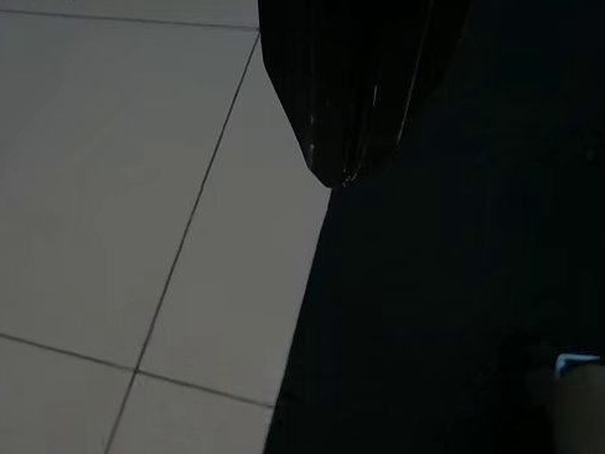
Comparing the spot at (84, 361) and the spot at (419, 82), the more distant object is the spot at (84, 361).
The spot at (358, 314) sits 598 millimetres from the camera.
In camera coordinates, the spot at (122, 419) has a depth of 586 millimetres.
Between the spot at (138, 390) and the spot at (83, 75), the object deeper in the scene is the spot at (83, 75).
The depth of the spot at (62, 338) is 643 millimetres.
